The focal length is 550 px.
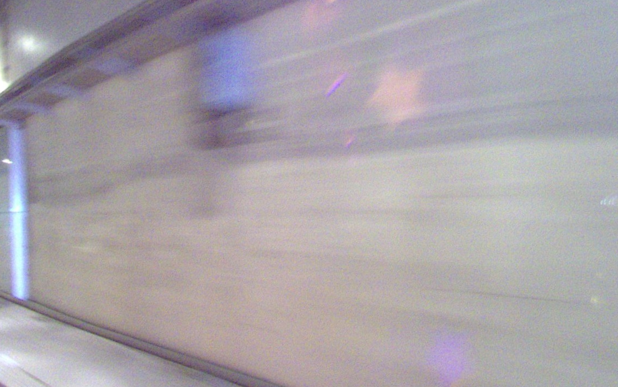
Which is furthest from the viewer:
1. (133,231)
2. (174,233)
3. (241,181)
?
(133,231)

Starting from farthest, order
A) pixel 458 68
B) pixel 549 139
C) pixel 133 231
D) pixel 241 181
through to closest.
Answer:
pixel 133 231
pixel 241 181
pixel 458 68
pixel 549 139

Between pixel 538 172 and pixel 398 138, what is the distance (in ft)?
2.98

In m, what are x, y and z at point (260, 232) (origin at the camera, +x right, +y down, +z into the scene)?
(-0.37, 0.29, 4.28)

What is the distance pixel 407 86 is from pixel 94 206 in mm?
4737

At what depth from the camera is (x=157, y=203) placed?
5523mm

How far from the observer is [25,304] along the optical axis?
8.78 m

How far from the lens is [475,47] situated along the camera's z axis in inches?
114

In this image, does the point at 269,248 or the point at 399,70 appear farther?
the point at 269,248

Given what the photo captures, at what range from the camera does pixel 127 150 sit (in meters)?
6.00

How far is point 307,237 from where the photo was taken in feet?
12.7

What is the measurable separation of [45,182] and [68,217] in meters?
1.13

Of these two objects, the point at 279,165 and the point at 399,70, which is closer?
the point at 399,70

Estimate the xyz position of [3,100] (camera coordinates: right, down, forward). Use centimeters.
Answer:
(-474, -140, 903)

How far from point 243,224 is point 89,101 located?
11.2 ft

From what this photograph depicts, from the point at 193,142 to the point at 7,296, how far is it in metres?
6.20

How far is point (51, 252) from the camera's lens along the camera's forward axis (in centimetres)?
809

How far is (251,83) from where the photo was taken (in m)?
4.35

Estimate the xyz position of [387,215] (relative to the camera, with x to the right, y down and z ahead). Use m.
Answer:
(0.49, 0.13, 3.35)

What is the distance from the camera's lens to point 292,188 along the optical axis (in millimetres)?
4005

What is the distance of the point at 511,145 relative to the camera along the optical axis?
2.75 meters

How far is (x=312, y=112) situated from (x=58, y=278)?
545 centimetres

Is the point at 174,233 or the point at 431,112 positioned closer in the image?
the point at 431,112
